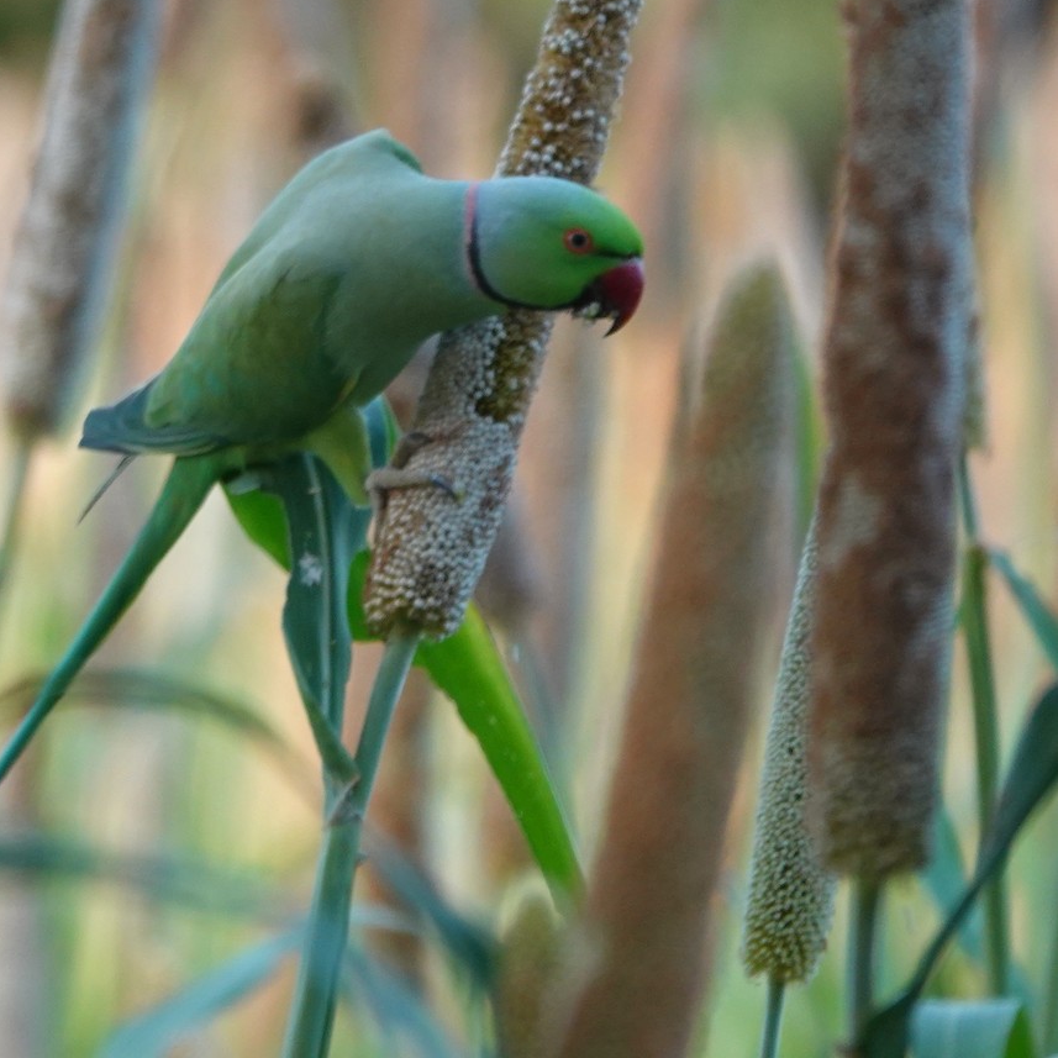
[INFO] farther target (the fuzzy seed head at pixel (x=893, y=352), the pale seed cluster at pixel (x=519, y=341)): the pale seed cluster
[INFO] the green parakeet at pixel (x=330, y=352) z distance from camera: 81.1 centimetres
